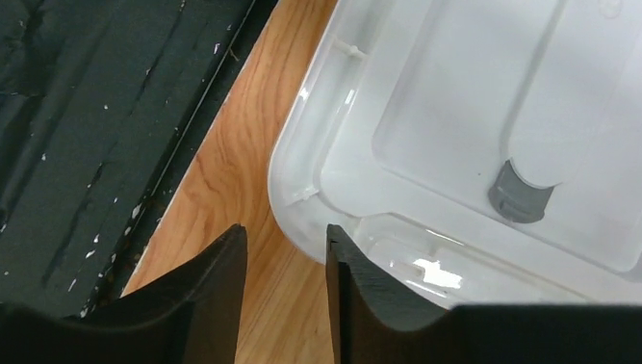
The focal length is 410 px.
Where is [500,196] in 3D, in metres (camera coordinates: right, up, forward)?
(0.079, -0.007, 0.186)

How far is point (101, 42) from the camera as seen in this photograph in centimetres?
14.5

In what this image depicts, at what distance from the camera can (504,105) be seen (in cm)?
18.2

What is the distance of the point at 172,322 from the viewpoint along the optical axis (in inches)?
2.55

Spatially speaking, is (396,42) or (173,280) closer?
(173,280)

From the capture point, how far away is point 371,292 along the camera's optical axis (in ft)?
0.280

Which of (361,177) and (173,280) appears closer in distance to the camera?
(173,280)

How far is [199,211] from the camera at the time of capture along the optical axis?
0.160 meters

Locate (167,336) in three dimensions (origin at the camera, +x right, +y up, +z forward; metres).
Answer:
(-0.023, -0.023, 0.060)

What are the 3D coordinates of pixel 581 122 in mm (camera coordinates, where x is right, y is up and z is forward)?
(117, 27, 190)

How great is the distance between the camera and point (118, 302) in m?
0.078

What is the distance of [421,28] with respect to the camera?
0.559 ft

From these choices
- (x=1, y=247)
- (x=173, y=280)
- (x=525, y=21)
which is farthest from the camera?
(x=525, y=21)

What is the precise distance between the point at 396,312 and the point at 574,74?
0.166 m

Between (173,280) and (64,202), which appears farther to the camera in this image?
(64,202)

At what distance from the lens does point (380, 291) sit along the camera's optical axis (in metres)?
0.086

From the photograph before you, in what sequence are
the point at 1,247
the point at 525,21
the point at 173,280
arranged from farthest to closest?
the point at 525,21, the point at 1,247, the point at 173,280

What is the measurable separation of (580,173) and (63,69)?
0.220 metres

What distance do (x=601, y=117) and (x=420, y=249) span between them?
0.103m

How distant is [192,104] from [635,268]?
0.717 feet

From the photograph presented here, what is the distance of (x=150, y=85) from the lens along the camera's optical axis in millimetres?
151

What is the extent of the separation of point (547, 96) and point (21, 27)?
209 mm

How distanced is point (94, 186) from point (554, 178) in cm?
19.4
